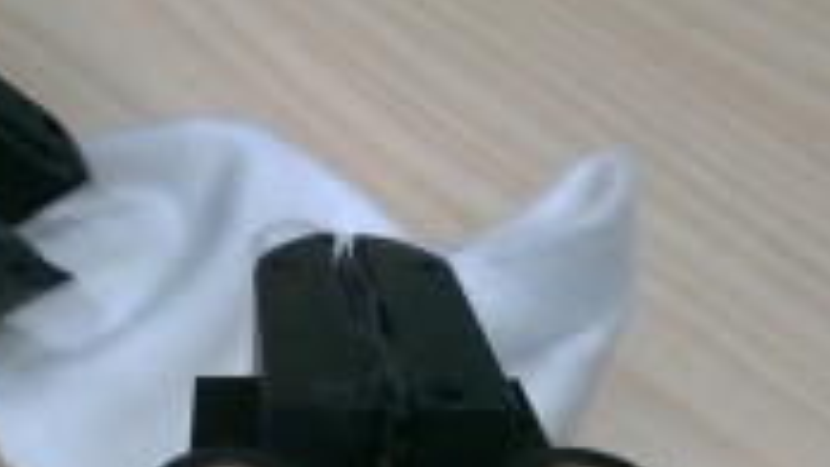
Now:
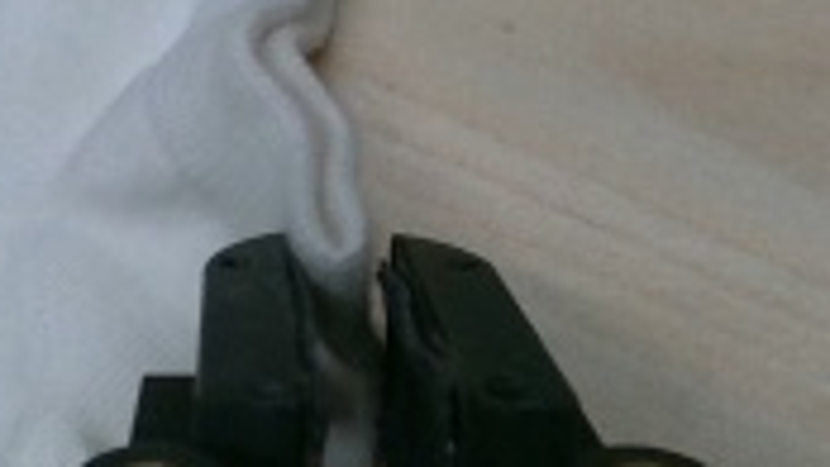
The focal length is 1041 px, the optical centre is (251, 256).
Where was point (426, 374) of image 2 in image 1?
on the gripper
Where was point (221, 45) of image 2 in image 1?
out of view
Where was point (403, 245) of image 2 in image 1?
on the gripper
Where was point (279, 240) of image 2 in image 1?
on the gripper
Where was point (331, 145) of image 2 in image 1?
out of view
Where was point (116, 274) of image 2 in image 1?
out of view
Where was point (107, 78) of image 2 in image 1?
out of view
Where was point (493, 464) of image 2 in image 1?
on the gripper
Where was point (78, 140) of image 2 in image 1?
out of view
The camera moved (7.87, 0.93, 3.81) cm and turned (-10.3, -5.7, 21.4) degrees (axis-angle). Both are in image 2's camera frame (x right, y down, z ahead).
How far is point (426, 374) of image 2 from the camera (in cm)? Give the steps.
Same point in image 1: it moves with the camera, so can't triangulate
Depth ≈ 8.0 cm
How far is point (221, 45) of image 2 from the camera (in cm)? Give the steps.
Same point in image 1: out of view, so can't triangulate
Depth ≈ 11.2 cm
